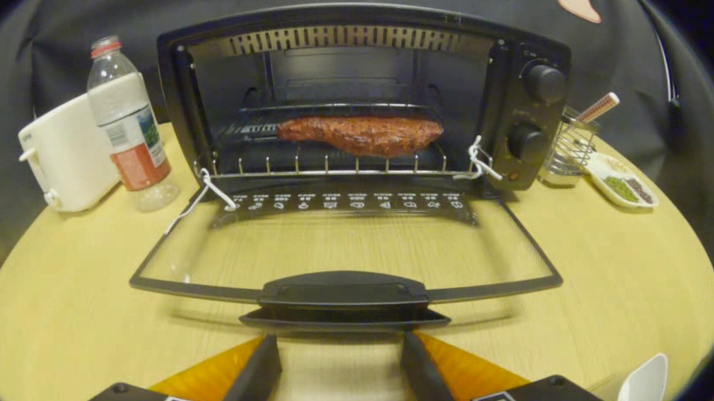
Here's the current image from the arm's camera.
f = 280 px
Measured from the camera, is the spot at pixel <234, 314> farther than the spot at pixel <197, 187>?
No.
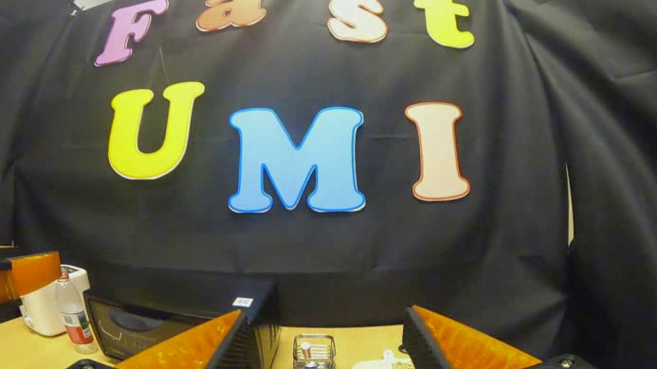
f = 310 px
Measured from the camera, is the spot at pixel <207, 366> farther than the spot at pixel <253, 192>?
No.
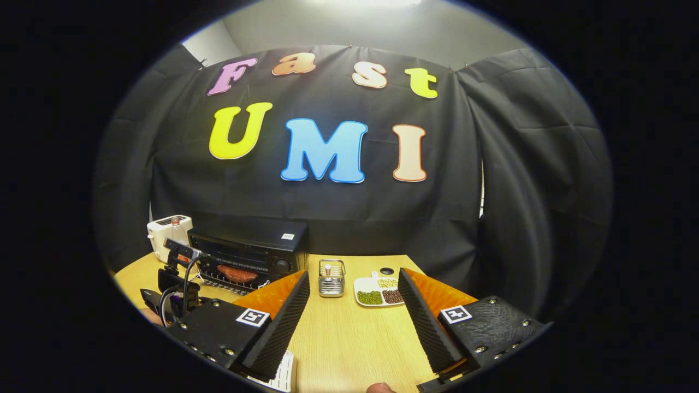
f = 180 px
Measured from the camera, is the spot at pixel <212, 178> farther than the spot at pixel <478, 263>?
No.
